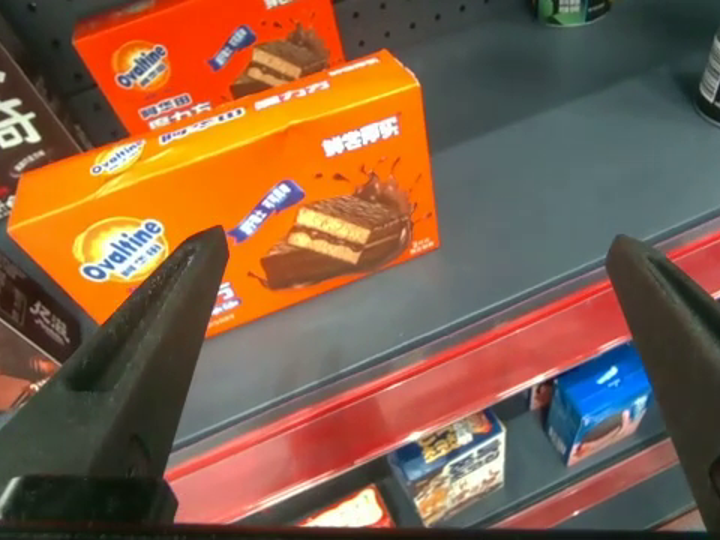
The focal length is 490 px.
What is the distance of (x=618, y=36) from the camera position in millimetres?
399

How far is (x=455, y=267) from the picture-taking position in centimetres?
27.0

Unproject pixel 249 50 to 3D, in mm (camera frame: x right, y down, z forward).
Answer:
(-81, -162, 367)

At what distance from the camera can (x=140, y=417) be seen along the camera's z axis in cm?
8.3

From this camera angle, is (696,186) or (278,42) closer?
(696,186)

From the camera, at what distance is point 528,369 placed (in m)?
0.255

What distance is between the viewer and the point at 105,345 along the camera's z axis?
0.086 metres

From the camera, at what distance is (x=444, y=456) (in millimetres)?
461

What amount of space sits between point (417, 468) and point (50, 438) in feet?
1.422

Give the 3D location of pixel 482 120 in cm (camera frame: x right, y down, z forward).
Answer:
(9.0, -10.9, 35.6)

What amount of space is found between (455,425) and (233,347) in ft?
0.953

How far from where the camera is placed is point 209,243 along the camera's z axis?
11.7 cm

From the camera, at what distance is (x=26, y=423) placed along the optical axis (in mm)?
73

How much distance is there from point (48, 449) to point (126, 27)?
13.34 inches

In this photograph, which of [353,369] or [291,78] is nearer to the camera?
[353,369]

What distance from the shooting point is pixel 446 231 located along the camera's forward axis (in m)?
0.290

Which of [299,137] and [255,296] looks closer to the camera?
[299,137]

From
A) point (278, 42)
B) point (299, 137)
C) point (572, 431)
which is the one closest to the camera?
point (299, 137)

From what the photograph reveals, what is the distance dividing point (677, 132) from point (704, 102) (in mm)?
27

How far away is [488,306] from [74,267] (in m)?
0.192

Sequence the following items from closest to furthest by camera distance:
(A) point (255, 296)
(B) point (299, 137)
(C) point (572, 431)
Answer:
(B) point (299, 137) → (A) point (255, 296) → (C) point (572, 431)

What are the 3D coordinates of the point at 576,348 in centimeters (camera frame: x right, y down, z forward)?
(11.7, 4.2, 25.9)

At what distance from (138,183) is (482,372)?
18.0 centimetres
